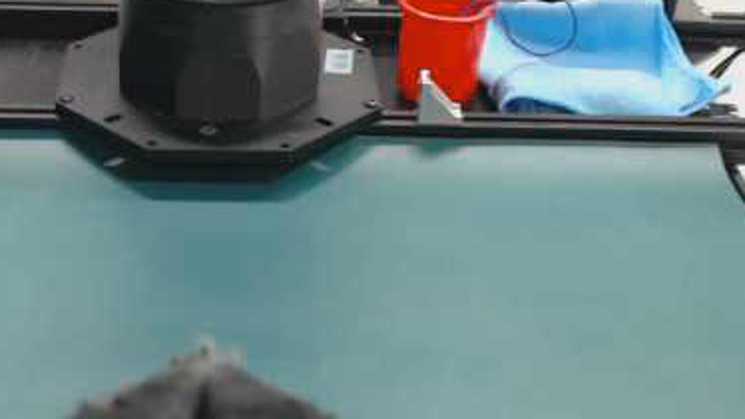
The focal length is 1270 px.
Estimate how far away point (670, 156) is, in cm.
82.1
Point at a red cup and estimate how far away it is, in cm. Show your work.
Location: (439, 38)
Opposite edges: (399, 37), (482, 46)
Apparent size = √((482 - 399)² + (46 - 37)²) = 83 px
Physical size ≈ 5.4 cm
Depth = focal length × physical size / apparent size = 1270 × 5.4 / 83 = 82.6 cm
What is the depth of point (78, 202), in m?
0.75
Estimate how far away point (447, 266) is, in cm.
70.1
